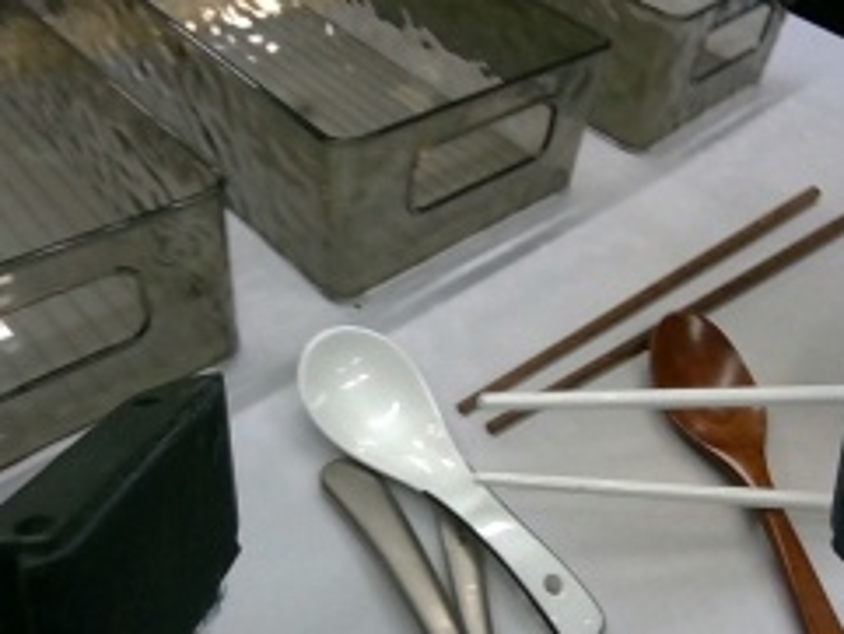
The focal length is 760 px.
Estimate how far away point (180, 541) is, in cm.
8.0
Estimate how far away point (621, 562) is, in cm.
24.9
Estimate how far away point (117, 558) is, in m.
0.068
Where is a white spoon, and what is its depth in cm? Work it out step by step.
Position in the image: (365, 394)
Endpoints: (310, 340), (600, 630)
Span in pixels = √((600 - 310)² + (630 - 340)²) = 410 px
True span ≈ 13.5 cm
Distance from the camera = focal length · true span / span in pixels = 760 · 13.5 / 410 = 25.0 cm
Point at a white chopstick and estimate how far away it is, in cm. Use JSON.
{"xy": [761, 499], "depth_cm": 25.3}
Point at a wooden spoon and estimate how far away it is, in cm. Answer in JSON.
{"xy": [695, 355], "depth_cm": 29.1}
